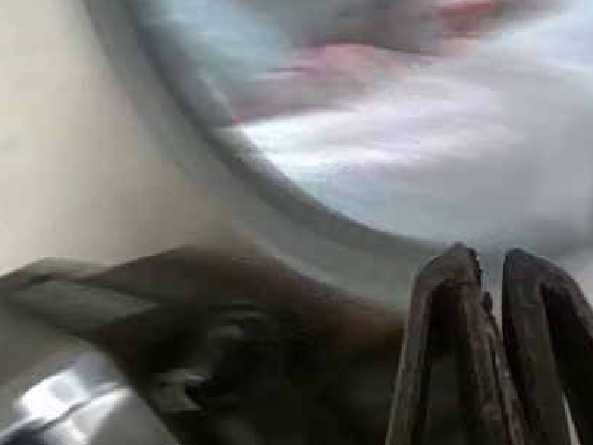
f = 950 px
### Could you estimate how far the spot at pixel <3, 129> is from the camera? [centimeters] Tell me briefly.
The spot at pixel <3, 129> sits 99 cm from the camera.

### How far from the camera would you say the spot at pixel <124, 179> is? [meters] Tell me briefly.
Relative to the camera, the spot at pixel <124, 179> sits at a depth of 0.87 m.

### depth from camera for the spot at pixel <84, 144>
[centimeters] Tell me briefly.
Seen from the camera, the spot at pixel <84, 144> lies at a depth of 90 cm.

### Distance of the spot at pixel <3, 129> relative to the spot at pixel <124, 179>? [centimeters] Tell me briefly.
From the spot at pixel <124, 179> to the spot at pixel <3, 129> it is 19 cm.

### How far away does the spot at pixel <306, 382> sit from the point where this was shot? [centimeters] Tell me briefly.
Relative to the camera, the spot at pixel <306, 382> sits at a depth of 53 cm.

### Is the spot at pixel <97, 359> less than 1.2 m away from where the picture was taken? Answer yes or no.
yes

